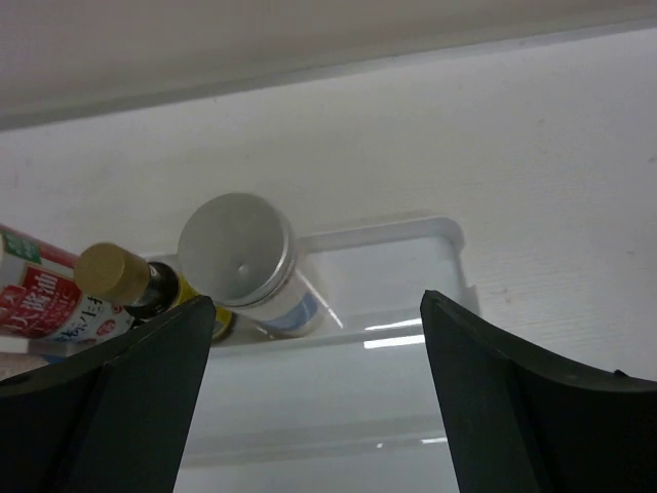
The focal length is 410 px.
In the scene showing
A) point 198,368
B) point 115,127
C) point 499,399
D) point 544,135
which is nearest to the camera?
point 499,399

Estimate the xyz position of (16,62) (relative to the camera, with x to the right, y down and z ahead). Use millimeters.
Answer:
(-322, -193, 411)

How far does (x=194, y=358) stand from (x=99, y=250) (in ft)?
0.377

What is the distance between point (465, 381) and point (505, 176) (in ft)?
0.985

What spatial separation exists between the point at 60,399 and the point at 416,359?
0.281m

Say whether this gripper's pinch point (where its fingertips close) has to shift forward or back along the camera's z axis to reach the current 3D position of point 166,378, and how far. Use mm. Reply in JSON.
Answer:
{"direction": "back", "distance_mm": 43}

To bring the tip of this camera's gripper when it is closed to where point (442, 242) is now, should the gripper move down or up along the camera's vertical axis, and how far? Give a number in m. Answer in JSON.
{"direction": "up", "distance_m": 0.025}

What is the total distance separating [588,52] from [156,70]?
44.4 centimetres

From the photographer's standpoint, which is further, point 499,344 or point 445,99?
point 445,99

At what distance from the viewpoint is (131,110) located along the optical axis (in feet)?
1.441

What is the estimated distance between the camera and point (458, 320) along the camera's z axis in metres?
0.110

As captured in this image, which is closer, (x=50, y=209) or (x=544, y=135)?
(x=544, y=135)

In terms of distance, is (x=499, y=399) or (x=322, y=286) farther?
(x=322, y=286)

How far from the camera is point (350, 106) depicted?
403mm

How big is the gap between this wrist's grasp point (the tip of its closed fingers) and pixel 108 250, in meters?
0.124

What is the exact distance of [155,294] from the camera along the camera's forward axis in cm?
23.3

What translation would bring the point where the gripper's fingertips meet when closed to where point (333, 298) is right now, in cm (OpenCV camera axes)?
(0.7, 2.1, 18.9)

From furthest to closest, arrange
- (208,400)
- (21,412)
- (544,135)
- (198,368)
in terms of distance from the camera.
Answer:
(544,135) > (208,400) > (198,368) > (21,412)

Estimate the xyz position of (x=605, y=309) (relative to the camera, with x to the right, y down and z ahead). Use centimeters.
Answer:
(21.4, 4.6, 31.2)

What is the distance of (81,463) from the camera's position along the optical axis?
0.070 meters

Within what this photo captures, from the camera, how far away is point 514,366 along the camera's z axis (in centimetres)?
7.9

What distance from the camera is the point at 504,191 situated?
0.353m

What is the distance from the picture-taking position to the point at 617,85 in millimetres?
374

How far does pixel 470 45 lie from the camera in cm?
41.0

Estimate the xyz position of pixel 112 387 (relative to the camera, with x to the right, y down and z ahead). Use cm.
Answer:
(-4.4, 2.8, 8.0)

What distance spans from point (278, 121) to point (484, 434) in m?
0.371

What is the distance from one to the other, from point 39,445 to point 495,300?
317 millimetres
